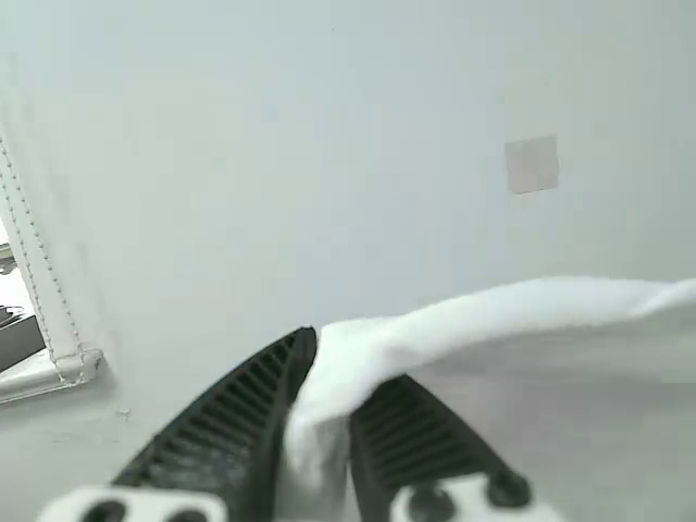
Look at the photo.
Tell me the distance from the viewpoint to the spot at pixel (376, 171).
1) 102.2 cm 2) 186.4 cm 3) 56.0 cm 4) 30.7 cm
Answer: 3
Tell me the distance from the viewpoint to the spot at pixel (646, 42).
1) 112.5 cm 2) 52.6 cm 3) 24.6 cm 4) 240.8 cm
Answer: 2
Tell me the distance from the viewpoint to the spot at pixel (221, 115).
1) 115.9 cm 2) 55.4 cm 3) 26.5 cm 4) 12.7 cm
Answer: 2
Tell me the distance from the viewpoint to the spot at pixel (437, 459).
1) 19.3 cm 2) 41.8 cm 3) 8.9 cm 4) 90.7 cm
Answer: 3
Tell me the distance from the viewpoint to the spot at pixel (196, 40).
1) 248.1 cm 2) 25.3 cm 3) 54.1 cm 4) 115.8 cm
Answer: 3
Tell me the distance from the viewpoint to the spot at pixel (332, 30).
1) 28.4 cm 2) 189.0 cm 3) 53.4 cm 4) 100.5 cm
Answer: 3
